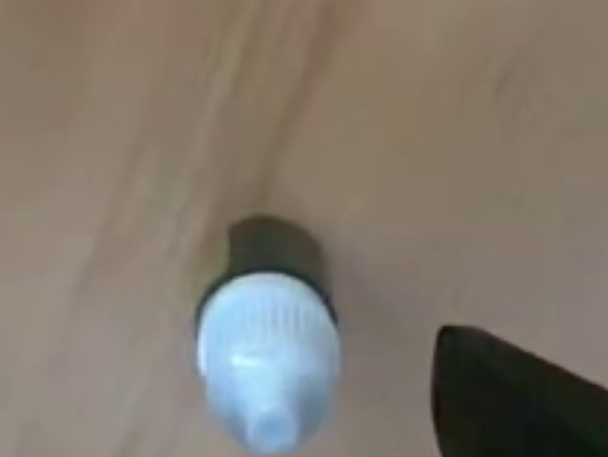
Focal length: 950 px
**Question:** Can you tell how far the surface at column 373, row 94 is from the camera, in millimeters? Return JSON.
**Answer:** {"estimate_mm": 137}

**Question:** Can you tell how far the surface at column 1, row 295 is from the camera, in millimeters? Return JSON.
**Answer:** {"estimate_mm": 143}

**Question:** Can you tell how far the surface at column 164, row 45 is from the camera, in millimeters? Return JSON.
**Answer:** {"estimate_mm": 133}

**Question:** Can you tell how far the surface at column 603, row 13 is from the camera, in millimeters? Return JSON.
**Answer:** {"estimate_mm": 135}

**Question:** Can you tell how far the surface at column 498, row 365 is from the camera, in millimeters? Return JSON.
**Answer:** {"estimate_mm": 99}

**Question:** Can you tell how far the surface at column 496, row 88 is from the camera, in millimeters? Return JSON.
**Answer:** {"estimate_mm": 138}

